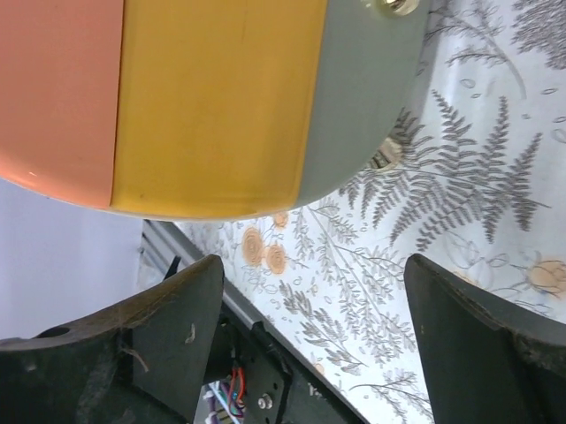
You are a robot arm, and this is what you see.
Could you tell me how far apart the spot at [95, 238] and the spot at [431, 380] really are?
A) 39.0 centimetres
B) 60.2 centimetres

B

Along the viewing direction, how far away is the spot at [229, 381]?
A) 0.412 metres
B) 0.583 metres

A

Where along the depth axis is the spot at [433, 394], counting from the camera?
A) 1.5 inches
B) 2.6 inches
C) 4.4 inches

C

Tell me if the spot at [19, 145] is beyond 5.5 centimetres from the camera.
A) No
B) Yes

B

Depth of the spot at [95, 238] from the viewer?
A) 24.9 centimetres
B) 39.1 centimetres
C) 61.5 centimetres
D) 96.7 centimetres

C

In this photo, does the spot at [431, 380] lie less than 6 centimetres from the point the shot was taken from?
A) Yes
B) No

B

